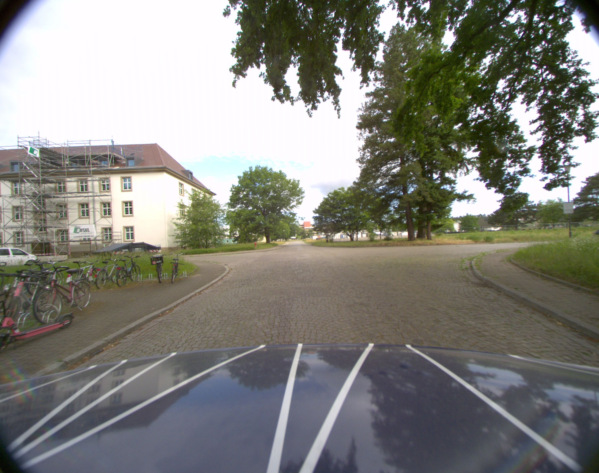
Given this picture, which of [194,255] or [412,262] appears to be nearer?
[412,262]

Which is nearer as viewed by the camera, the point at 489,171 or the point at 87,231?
the point at 489,171

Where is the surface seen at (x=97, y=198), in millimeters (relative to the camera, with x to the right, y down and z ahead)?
(-28123, -5562, 29106)

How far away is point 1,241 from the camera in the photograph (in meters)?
29.1

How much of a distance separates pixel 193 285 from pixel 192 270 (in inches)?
142

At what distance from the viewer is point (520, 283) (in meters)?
6.25

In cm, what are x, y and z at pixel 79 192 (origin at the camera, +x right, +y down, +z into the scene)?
(-3060, -638, 2906)

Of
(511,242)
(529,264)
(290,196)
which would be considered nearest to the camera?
(529,264)

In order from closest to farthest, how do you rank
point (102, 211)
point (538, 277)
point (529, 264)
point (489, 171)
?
point (538, 277)
point (529, 264)
point (489, 171)
point (102, 211)

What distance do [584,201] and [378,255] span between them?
104431 mm

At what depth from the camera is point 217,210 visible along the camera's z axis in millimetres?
29261

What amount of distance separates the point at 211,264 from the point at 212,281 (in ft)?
23.7

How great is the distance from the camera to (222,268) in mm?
13015

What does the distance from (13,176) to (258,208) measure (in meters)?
33.9

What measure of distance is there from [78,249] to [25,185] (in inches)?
450

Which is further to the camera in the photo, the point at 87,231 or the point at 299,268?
the point at 87,231

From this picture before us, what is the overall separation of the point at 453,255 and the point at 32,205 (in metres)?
50.0

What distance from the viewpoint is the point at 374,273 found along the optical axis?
355 inches

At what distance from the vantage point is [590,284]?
17.1ft

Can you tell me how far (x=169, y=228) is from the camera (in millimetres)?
29695

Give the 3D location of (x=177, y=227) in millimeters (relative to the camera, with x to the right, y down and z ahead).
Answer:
(-18473, -1643, 31437)

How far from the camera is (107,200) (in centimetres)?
2909

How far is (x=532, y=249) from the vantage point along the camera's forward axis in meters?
10.9
